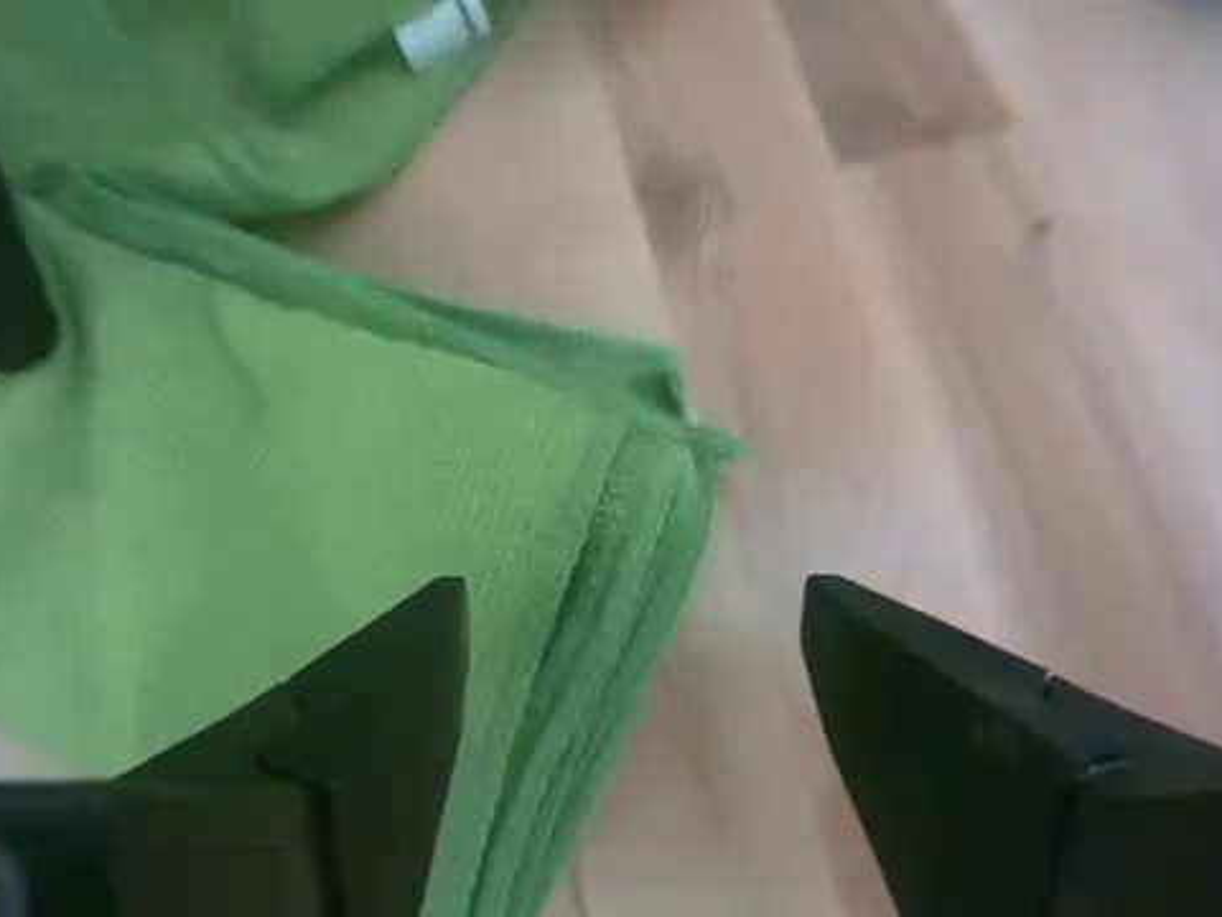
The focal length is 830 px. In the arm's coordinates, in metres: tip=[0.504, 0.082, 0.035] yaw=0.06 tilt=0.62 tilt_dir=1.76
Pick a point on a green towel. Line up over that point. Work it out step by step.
Green towel: at (115, 526)
Where the gripper would land: (639, 621)
Offset right in the image ≈ -0.095 m
Offset up in the image ≈ 0.017 m
Image right, in the arm's axes = (cos(yaw), sin(yaw)) = (cos(0.06), sin(0.06)) = (0.998, 0.060)
Image up, in the arm's axes = (-sin(yaw), cos(yaw)) = (-0.060, 0.998)
Move = offset right × image right + offset up × image up = -0.095 × (0.998, 0.060) + 0.017 × (-0.060, 0.998) = (-0.096, 0.011) m
New position = tip + move = (0.504, 0.082) + (-0.096, 0.011) = (0.408, 0.093) m
Length of the move = √((-0.096)² + 0.011²) = 0.097 m
Lined up already (within 0.02 m)? 0.097 ≥ 0.02, so no
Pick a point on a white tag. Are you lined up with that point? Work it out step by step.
White tag: at (444, 39)
Where the gripper would land: (639, 621)
Offset right in the image ≈ -0.040 m
Offset up in the image ≈ 0.129 m
Image right, in the arm's axes = (cos(yaw), sin(yaw)) = (cos(0.06), sin(0.06)) = (0.998, 0.060)
Image up, in the arm's axes = (-sin(yaw), cos(yaw)) = (-0.060, 0.998)
Move = offset right × image right + offset up × image up = -0.040 × (0.998, 0.060) + 0.129 × (-0.060, 0.998) = (-0.048, 0.126) m
New position = tip + move = (0.504, 0.082) + (-0.048, 0.126) = (0.456, 0.208) m
Length of the move = √((-0.048)² + 0.126²) = 0.135 m
Lined up (within 0.02 m)? 0.135 ≥ 0.02, so no
